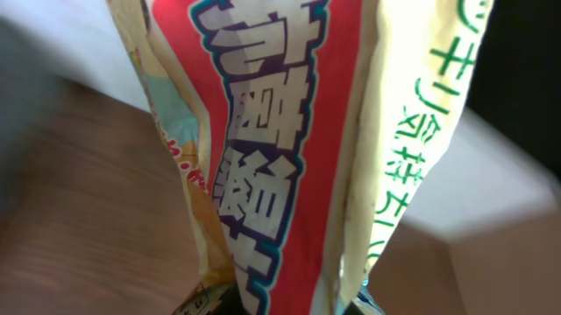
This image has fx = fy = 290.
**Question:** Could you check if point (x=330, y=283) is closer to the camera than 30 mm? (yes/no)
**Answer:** no

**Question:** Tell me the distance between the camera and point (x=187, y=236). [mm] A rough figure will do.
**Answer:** 533

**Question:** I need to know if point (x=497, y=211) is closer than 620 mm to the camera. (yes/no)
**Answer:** no

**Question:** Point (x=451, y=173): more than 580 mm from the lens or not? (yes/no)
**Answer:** yes

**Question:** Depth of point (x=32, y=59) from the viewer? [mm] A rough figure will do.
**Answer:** 508

